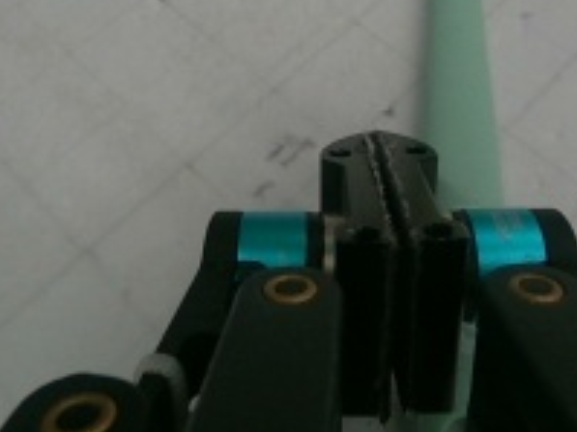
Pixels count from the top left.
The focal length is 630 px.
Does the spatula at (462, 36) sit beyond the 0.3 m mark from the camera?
no
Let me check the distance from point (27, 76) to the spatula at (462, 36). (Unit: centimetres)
9.1 cm
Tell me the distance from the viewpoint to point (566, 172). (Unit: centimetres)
11.5 cm
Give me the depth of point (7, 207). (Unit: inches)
4.7 in
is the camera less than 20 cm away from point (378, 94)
yes
